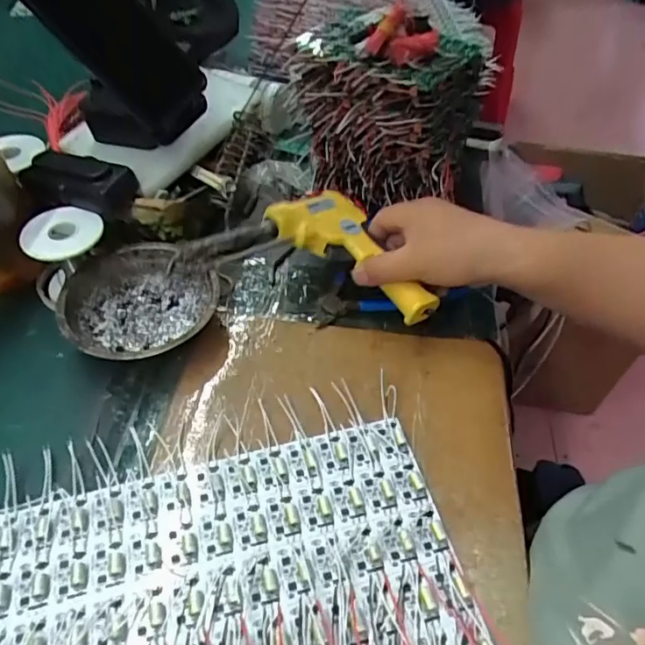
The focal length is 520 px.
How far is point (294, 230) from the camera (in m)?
0.406
